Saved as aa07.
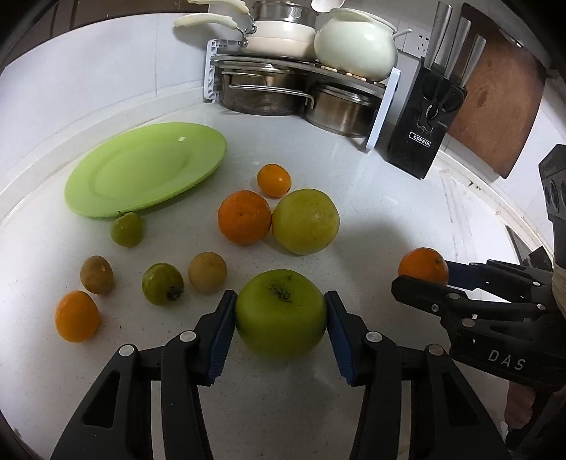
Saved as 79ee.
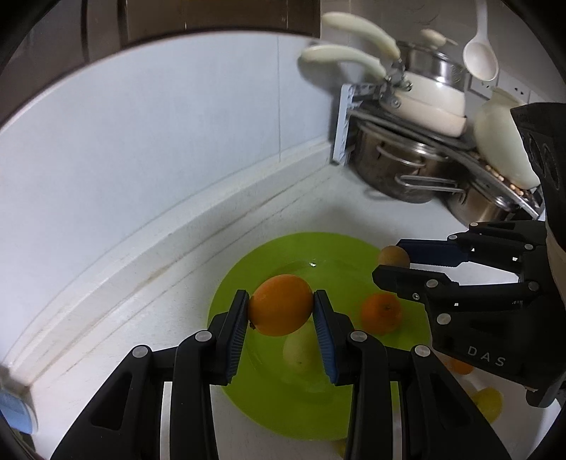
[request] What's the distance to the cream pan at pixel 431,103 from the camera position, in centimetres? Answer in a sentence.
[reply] I'd say 21.8 centimetres.
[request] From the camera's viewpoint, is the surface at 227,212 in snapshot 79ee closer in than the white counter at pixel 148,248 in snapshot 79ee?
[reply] no
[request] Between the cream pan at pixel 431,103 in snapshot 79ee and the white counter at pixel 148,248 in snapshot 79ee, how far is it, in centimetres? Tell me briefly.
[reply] Best guess: 43.7 centimetres.
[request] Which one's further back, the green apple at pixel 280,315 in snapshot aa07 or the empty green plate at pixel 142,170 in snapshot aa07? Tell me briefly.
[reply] The empty green plate.
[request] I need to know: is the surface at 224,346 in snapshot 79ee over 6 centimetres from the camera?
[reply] yes
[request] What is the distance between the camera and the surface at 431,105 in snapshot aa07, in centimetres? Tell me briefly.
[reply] 23.8 centimetres from the camera.
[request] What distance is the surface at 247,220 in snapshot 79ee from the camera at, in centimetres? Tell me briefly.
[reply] 30.8 centimetres.
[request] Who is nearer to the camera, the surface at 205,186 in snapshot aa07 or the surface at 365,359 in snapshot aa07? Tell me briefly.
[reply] Should be the surface at 365,359 in snapshot aa07.
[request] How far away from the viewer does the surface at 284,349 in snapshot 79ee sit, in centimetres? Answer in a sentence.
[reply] The surface at 284,349 in snapshot 79ee sits about 15.7 centimetres away.
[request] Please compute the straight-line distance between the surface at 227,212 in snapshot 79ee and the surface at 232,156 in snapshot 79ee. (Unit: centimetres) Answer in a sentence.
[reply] The distance is about 7.5 centimetres.
